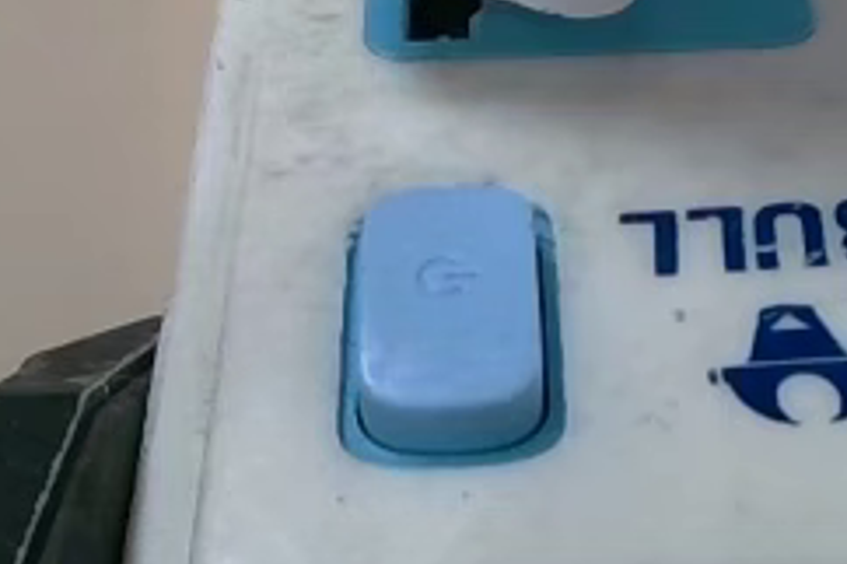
Question: Which direction of camera yaw, right or left, would bring the power strip closer to the middle of the image?
Answer: Right

Question: Counting the blue end switch and the power strip, how many lie further left in the image than the power strip: none or one?
Answer: One

